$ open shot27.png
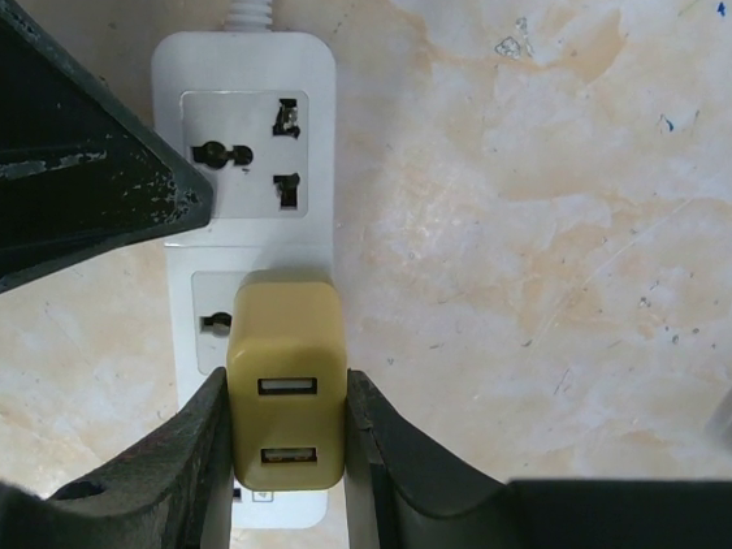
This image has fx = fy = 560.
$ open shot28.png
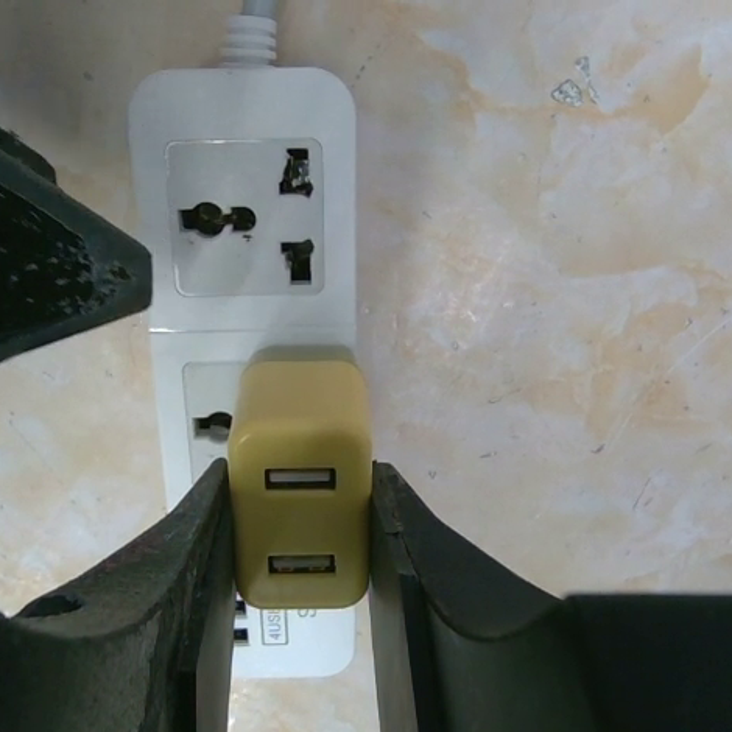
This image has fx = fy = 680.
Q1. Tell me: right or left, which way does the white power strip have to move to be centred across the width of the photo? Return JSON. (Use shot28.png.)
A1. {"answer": "right"}

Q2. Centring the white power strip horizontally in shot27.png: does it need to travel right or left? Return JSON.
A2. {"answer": "right"}

